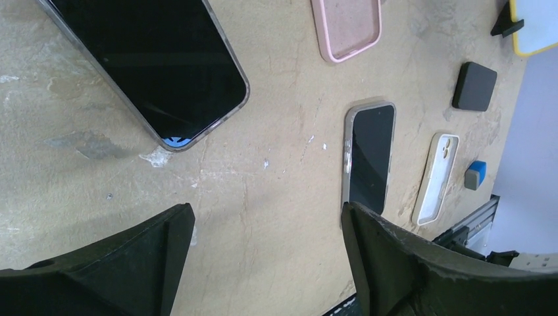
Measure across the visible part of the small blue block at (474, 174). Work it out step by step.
True size ~ 5.9 cm
Opposite edges: (472, 189), (478, 160)
Apparent size = sqrt((478 - 472)**2 + (189 - 160)**2) = 30 px
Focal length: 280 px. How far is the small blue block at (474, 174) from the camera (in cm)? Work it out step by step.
Distance from the camera = focal length * true size / apparent size = 280 * 5.9 / 30 = 55.1 cm
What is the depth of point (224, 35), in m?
0.184
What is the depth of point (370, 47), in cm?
28.7
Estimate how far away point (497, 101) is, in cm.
56.5
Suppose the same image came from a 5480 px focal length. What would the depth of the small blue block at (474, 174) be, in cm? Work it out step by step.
Distance from the camera = focal length * true size / apparent size = 5480 * 5.9 / 30 = 1077.7 cm
